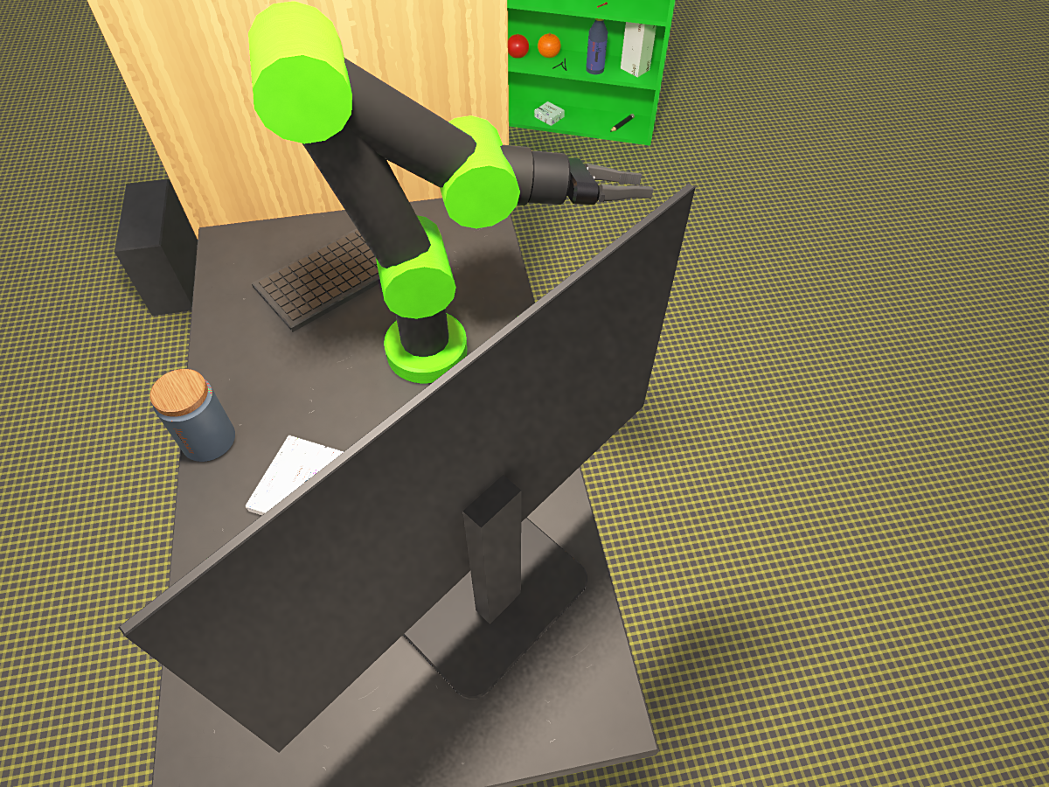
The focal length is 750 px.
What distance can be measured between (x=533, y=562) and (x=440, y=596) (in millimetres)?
190

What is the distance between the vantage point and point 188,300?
7.159 ft

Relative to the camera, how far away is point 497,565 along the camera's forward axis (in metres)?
0.808

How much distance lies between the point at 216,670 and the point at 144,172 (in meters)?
2.516

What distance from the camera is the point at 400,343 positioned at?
1.151m

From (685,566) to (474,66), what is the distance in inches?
46.50

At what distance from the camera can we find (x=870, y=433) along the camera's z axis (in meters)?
1.984

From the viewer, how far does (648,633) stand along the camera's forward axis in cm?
166.8

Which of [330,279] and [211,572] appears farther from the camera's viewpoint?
[330,279]

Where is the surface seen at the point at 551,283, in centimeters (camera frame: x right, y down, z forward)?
(8.2, -33.7, 229.6)

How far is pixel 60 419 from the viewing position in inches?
78.44

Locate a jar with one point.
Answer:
[192, 414]

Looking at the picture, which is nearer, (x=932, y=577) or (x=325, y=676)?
(x=325, y=676)

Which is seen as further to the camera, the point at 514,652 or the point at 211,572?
the point at 514,652

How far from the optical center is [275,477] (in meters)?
1.035

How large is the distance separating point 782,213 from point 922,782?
5.573 ft

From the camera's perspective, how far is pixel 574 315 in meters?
0.649

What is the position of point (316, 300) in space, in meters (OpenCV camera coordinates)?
(-0.342, -0.153, 1.226)
